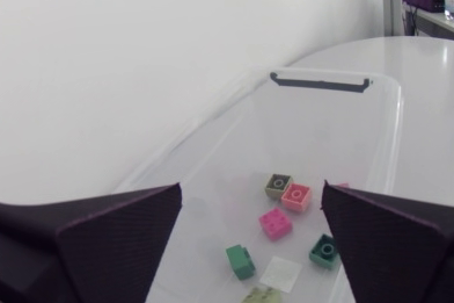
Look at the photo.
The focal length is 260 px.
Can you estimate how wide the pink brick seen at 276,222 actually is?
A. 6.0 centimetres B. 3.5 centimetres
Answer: B
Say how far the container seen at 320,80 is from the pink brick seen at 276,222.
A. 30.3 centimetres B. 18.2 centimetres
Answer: B
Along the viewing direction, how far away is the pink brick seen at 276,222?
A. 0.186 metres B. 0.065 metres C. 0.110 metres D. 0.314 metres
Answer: D
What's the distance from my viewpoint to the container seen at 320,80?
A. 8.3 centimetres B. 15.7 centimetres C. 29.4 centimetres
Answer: C
